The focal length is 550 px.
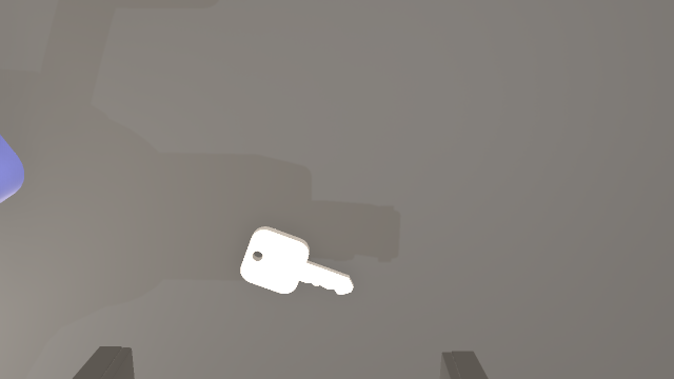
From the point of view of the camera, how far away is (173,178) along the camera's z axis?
0.205m

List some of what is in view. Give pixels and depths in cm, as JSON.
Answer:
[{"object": "key", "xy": [286, 264], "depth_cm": 20.9}]

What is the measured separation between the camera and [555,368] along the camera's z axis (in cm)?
22.5

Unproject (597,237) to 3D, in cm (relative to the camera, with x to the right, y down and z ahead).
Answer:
(9.9, 1.8, 21.0)

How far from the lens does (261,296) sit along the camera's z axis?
21.7 cm

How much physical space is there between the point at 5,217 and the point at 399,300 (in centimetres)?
15.4

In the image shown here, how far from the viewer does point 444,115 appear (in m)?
0.198

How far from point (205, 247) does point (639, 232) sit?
0.165 meters

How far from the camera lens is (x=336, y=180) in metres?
0.204

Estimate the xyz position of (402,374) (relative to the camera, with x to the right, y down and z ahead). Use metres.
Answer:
(0.027, 0.076, 0.226)

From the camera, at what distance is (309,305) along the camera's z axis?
0.218 metres

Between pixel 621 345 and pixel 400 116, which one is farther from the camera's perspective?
pixel 621 345

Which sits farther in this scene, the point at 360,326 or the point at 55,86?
the point at 360,326

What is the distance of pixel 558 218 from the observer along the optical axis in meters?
0.208

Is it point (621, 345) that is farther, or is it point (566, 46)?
point (621, 345)

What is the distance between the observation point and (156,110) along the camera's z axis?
0.649ft

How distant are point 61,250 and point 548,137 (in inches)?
7.39

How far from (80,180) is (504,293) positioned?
167mm
